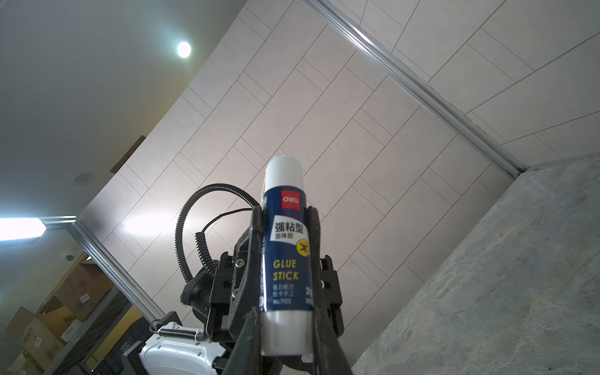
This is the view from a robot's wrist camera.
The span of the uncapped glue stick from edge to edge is 0.9 in.
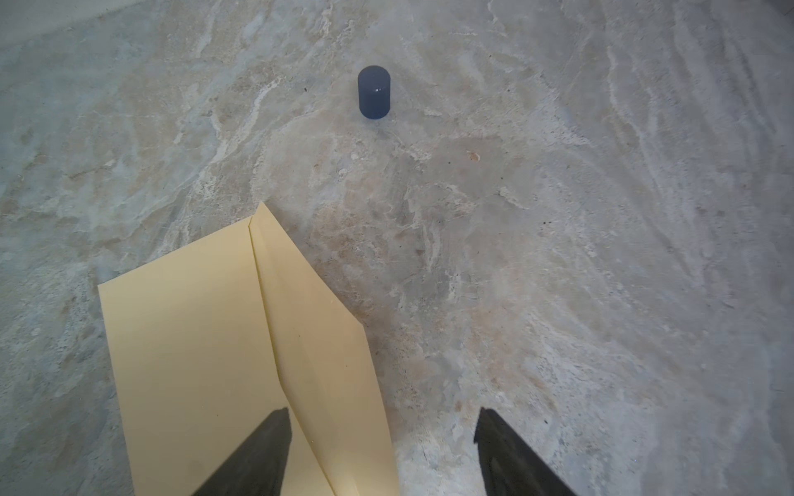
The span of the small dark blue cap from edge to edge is 1.0 in.
